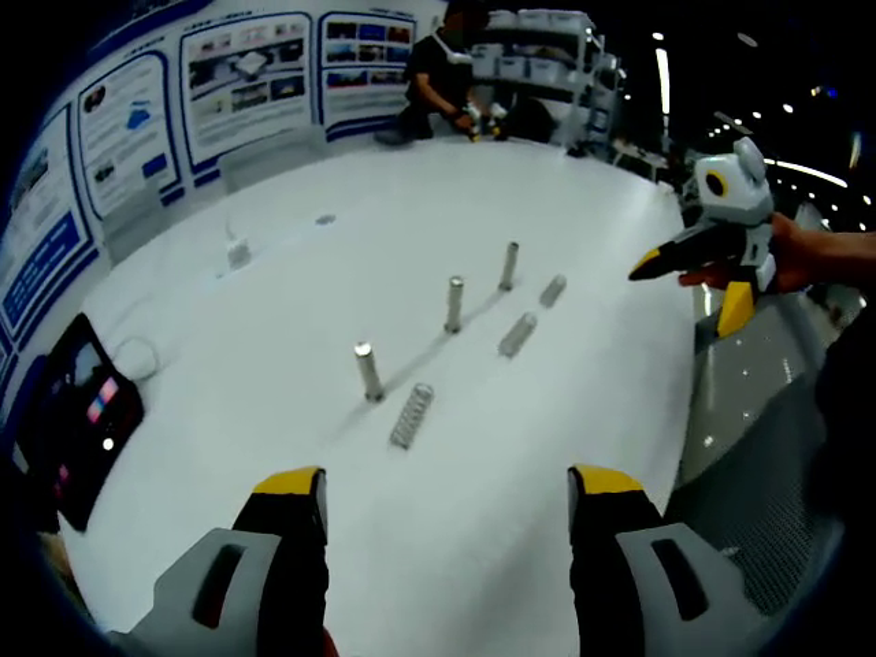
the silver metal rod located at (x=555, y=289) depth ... 31 centimetres
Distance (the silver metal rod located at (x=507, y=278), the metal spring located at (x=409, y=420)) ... 19 centimetres
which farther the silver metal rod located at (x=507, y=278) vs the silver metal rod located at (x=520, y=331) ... the silver metal rod located at (x=507, y=278)
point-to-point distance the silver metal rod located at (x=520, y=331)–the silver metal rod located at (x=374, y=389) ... 14 centimetres
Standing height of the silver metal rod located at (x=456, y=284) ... 6 centimetres
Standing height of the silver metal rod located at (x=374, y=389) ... 6 centimetres
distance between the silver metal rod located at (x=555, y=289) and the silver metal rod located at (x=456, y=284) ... 14 centimetres
